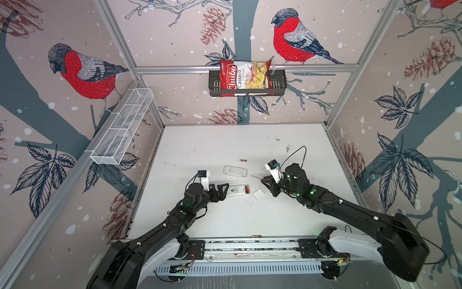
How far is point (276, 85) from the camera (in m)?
0.95
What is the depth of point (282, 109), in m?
1.20
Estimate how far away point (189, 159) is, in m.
1.06
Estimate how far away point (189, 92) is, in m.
1.09
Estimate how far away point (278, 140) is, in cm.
114.7
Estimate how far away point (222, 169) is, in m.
1.00
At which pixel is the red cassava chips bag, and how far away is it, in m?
(234, 75), 0.883 m
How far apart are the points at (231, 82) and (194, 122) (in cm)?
49.7
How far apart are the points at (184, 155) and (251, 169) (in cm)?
41.7
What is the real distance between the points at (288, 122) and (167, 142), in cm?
86.0
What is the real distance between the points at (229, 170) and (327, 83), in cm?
77.6
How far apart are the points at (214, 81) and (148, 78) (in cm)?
38.7
